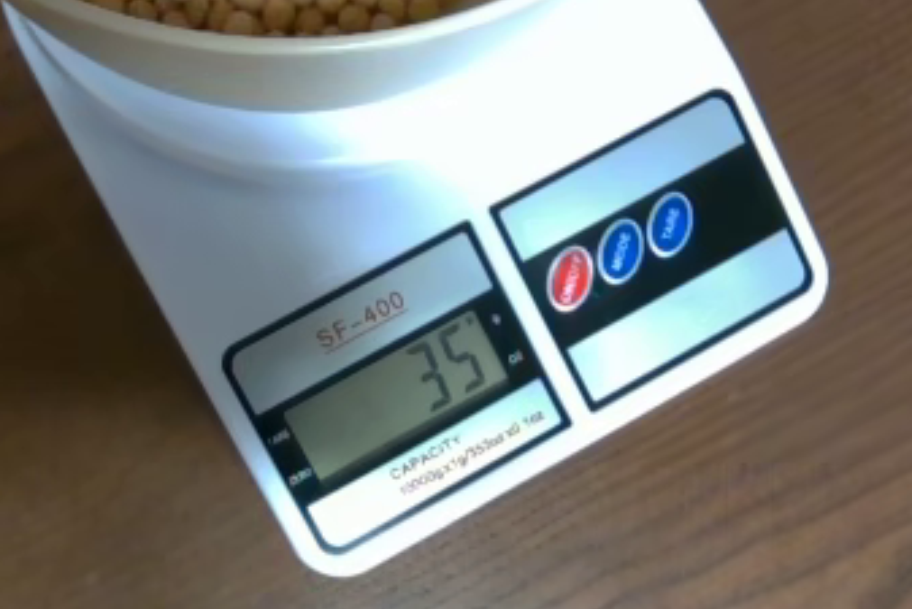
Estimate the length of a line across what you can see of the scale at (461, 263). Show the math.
Real size: about 15.3 cm
Opposite edges: (161, 304), (704, 11)
Apparent size = sqrt((704 - 161)^2 + (304 - 11)^2) = 617 px
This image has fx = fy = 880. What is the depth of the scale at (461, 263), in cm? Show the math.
Distance from the camera = focal length * real size / apparent size = 880 * 15.3 / 617 = 21.8 cm
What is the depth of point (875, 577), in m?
0.227
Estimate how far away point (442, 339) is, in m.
0.213
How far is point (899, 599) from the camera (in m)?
0.227
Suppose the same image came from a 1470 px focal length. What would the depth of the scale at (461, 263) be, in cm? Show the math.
Distance from the camera = focal length * real size / apparent size = 1470 * 15.3 / 617 = 36.5 cm
